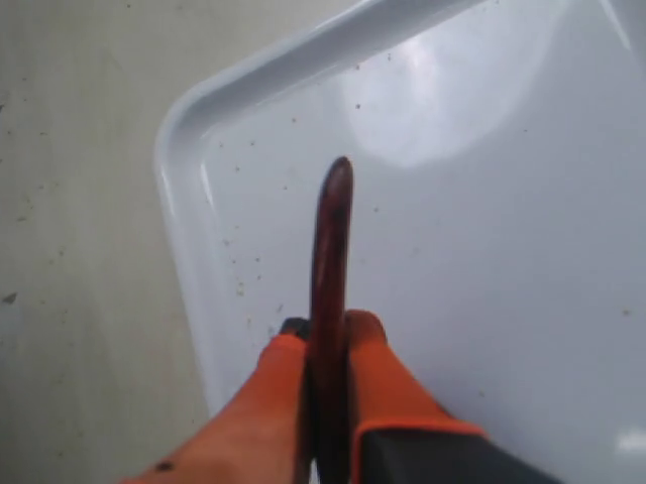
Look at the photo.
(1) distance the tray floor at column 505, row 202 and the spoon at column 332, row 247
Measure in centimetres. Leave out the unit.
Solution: 9.7
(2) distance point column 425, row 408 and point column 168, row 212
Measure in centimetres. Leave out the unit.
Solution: 15.6
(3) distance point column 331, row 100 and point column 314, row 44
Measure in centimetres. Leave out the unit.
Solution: 2.2
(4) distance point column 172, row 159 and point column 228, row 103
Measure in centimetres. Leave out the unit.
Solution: 3.4
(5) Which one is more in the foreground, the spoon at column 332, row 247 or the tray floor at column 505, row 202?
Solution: spoon
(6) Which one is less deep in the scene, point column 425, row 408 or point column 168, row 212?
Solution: point column 425, row 408
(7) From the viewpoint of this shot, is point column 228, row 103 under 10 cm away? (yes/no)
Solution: No
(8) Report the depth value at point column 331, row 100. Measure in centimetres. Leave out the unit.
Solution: 19.5
